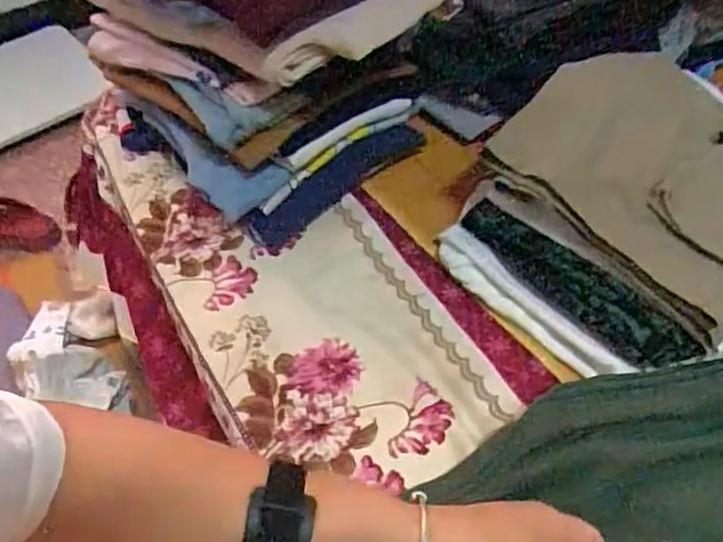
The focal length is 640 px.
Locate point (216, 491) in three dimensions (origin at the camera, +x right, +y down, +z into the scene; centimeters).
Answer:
(-7.9, 12.0, 33.6)

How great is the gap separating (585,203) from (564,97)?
0.305 ft

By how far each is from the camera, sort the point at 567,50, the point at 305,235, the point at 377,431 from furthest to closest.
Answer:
the point at 567,50
the point at 305,235
the point at 377,431

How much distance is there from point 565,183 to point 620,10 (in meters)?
0.259

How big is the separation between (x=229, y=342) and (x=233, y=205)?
137 mm

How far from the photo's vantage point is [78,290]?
1100 millimetres

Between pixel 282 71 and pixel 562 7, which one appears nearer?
pixel 282 71

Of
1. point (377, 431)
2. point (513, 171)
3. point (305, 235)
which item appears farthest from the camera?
point (305, 235)

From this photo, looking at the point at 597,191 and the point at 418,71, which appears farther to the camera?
the point at 418,71

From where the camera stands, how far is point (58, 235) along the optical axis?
46.18 inches

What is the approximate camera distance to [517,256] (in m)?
0.558

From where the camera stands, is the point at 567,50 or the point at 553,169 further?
the point at 567,50

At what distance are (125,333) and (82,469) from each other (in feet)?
2.545

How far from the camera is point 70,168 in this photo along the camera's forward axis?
131.1 centimetres

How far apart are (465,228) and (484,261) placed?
0.037 meters

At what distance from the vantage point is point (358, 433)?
0.493 meters

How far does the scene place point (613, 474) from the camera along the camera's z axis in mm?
444

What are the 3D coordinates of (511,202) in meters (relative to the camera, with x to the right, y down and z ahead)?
(0.126, -0.057, 0.563)

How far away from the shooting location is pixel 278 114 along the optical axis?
547 mm

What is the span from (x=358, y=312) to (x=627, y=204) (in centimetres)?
22.9

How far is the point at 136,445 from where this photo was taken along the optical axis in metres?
0.334

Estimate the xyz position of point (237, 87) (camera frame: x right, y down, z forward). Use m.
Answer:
(-0.106, -0.152, 0.538)

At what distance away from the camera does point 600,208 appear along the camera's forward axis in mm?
517
